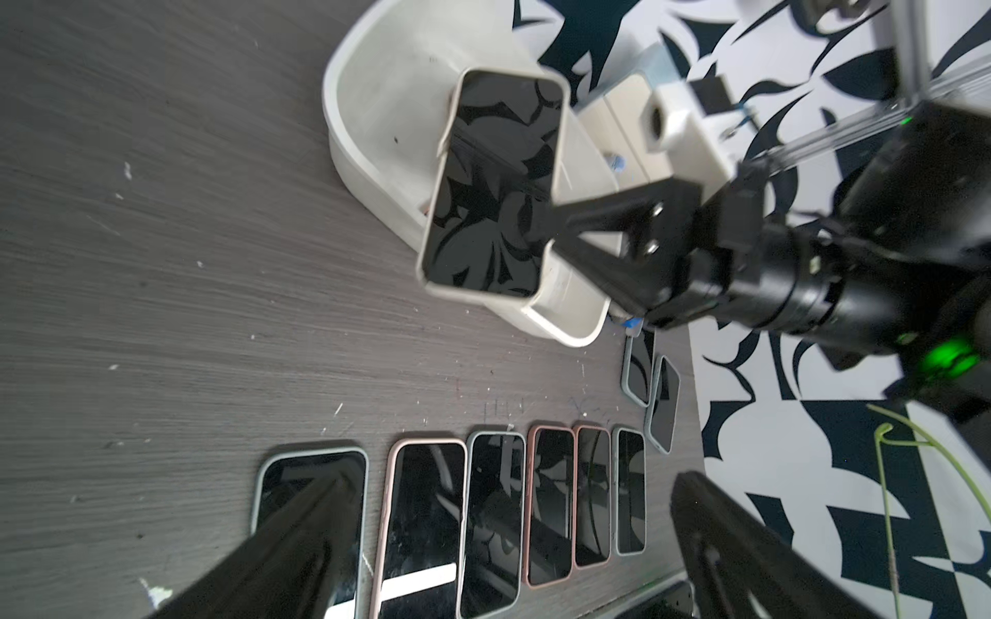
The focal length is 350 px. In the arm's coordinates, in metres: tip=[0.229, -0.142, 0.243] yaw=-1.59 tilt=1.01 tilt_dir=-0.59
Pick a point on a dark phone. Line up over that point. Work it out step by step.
Dark phone: at (483, 254)
Spot straight below the gripper: (305, 451)
Error right in the image ≈ 0.040 m
Error up in the image ≈ 0.103 m
Image right, in the arm's axes = (cos(yaw), sin(yaw)) = (cos(-1.59), sin(-1.59)) = (-0.019, -1.000)
Image up, in the arm's axes = (-sin(yaw), cos(yaw)) = (1.000, -0.019)
Move = error right × image right + error up × image up = 0.040 × (-0.019, -1.000) + 0.103 × (1.000, -0.019) = (0.102, -0.042) m
New position = tip + move = (0.229, -0.142) + (0.102, -0.042) = (0.331, -0.184) m
Length of the move = √(0.102² + (-0.042)²) = 0.110 m
Lined up before moving (within 0.02 m)? 0.110 ≥ 0.02, so no
